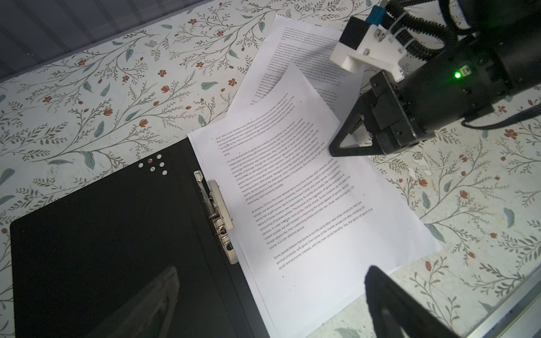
metal clip visible?
Yep
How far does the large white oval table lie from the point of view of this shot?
There isn't a large white oval table in this view.
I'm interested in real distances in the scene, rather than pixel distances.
Distance of the point at [106, 289] relative to the point at [361, 269]?
About 33.0 centimeters
Estimate, in the real 3D scene, the distance from the point at [340, 272] to the point at [430, 199].
About 16.8 centimeters
